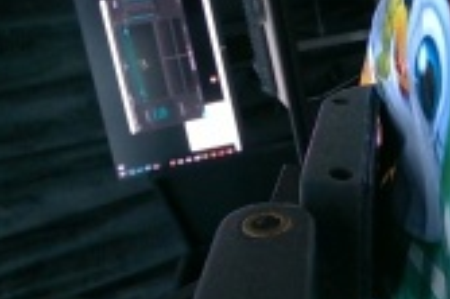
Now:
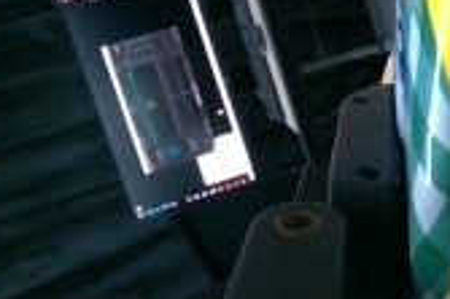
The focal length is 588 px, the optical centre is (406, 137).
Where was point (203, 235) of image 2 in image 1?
[183, 201]
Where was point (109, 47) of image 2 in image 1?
[107, 1]
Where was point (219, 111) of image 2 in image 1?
[212, 79]
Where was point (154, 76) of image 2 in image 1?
[151, 36]
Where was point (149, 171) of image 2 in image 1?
[135, 130]
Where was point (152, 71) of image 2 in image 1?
[148, 30]
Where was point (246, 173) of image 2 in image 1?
[233, 143]
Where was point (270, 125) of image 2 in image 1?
[262, 98]
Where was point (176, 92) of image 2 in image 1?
[171, 55]
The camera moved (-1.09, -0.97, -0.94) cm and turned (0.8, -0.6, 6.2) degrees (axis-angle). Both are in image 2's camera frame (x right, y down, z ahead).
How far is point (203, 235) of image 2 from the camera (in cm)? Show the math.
In image 1: (183, 201)
Lens distortion: small
Without the rotation = (183, 201) rotated by (-0.8, 0.6, -6.2) degrees = (198, 232)
Shift in x = 198 − 203 = -5 px, too small to triangulate
Estimated depth ≈ 192.6 cm
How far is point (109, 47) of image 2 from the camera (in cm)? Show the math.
In image 1: (107, 1)
Lens distortion: small
Without the rotation = (107, 1) rotated by (-0.8, 0.6, -6.2) degrees = (103, 43)
Shift in x = 103 − 109 = -6 px, too small to triangulate
Estimated depth ≈ 167.1 cm
